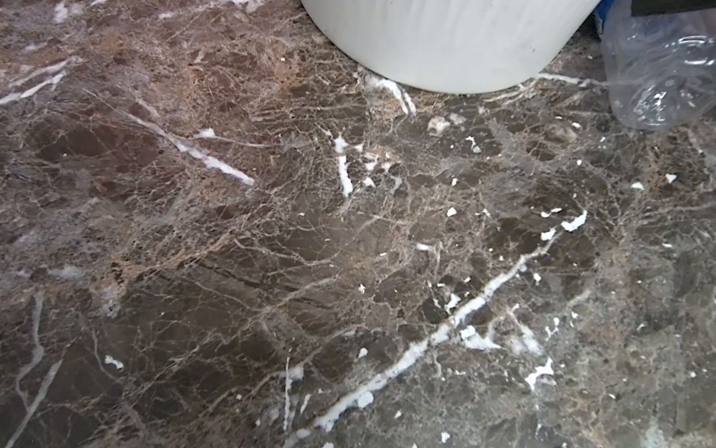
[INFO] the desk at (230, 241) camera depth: 21.2 cm
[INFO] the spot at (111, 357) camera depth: 18.1 cm
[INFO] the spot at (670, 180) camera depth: 26.9 cm
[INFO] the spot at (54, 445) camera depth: 16.4 cm
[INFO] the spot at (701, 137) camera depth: 28.9 cm
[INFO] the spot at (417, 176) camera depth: 24.4 cm
